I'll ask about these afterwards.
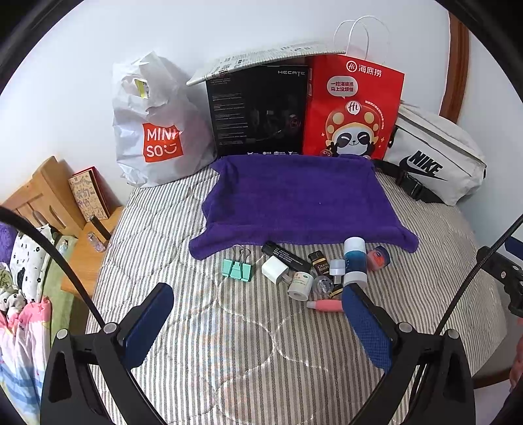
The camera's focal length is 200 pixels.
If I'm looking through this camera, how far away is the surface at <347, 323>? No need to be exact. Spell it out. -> Two hundred thirty-three millimetres.
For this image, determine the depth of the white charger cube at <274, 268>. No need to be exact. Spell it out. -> Two hundred seventy millimetres.
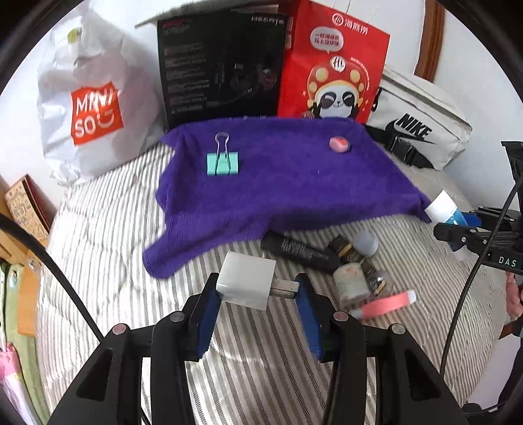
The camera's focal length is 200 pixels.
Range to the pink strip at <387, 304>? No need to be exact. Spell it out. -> One hundred fifty-seven millimetres.
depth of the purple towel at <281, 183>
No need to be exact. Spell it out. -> Two hundred fifty-four millimetres.
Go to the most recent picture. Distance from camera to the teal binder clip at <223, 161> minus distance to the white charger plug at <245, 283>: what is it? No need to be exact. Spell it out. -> One hundred fifty-one millimetres.
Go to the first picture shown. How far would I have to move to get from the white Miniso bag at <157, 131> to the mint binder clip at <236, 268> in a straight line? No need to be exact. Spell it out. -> Two hundred ninety-nine millimetres.
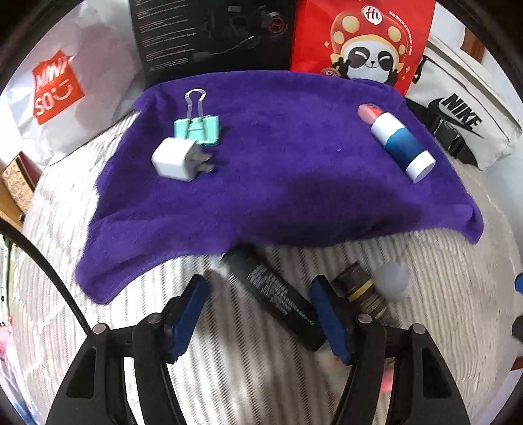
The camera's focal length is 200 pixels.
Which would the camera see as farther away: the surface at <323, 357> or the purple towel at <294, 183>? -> The purple towel at <294, 183>.
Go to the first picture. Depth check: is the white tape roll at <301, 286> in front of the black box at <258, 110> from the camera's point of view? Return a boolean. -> True
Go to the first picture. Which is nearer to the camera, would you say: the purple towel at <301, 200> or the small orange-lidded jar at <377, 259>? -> The small orange-lidded jar.
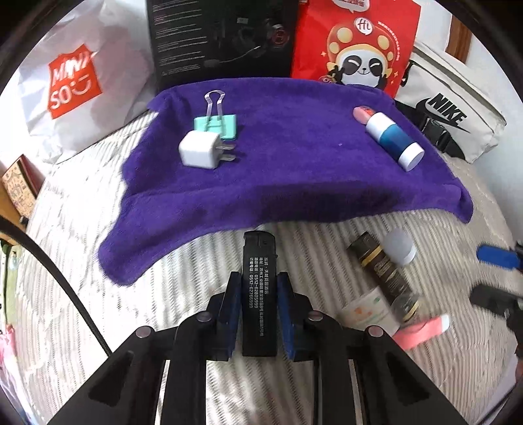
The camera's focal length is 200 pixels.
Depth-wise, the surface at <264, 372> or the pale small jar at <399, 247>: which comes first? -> The surface at <264, 372>.
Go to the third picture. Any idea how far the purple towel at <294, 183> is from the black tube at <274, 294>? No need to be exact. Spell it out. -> Eighty-five millimetres.
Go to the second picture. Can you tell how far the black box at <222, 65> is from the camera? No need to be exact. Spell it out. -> Two hundred forty-three millimetres.
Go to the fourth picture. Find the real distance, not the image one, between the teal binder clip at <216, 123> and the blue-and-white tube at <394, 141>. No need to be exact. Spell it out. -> One hundred ninety-nine millimetres.
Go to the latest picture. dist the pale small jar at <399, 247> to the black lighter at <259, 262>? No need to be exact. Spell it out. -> One hundred four millimetres.
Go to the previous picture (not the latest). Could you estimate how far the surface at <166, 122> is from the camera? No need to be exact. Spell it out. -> One hundred seventy-five millimetres.
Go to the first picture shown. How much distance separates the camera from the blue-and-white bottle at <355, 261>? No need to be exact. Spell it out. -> Two hundred sixty-one millimetres.
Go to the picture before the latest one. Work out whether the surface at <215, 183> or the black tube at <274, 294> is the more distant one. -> The surface at <215, 183>.
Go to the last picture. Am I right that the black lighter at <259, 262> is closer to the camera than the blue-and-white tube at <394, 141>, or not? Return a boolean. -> True
